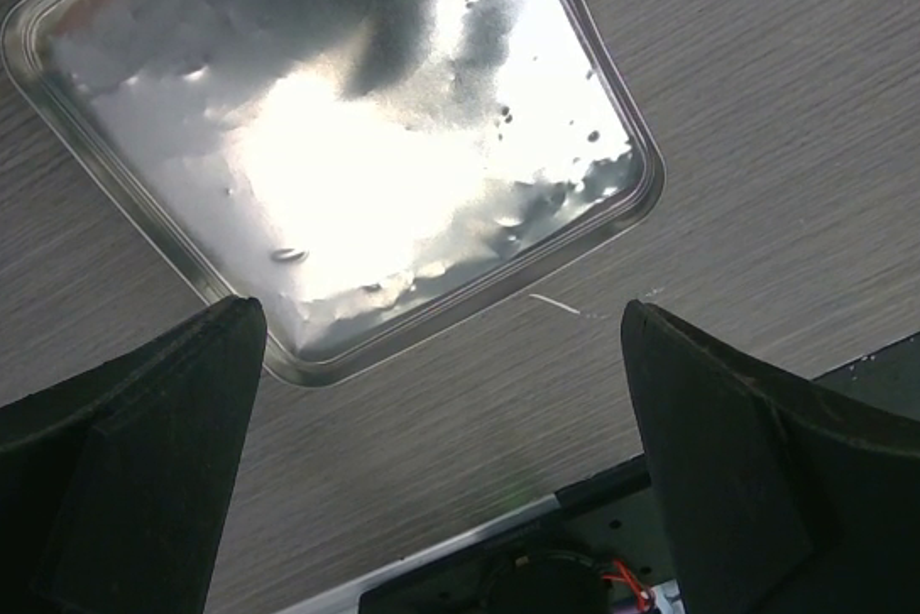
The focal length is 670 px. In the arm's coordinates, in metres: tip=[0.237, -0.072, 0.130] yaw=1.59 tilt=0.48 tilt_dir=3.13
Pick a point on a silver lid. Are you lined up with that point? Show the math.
Silver lid: at (337, 92)
Where the gripper would land: (439, 159)
Error right in the image ~ -0.038 m
Error up in the image ~ 0.027 m
Image right, in the arm's axes = (cos(yaw), sin(yaw)) = (cos(1.59), sin(1.59)) = (-0.019, 1.000)
Image up, in the arm's axes = (-sin(yaw), cos(yaw)) = (-1.000, -0.019)
Move = error right * image right + error up * image up = -0.038 * (-0.019, 1.000) + 0.027 * (-1.000, -0.019) = (-0.026, -0.039) m
Target = tip + move = (0.237, -0.072) + (-0.026, -0.039) = (0.211, -0.111) m
Distance to move = sqrt((-0.026)**2 + (-0.039)**2) = 0.047 m
Lined up (within 0.02 m)? 0.047 >= 0.02, so no
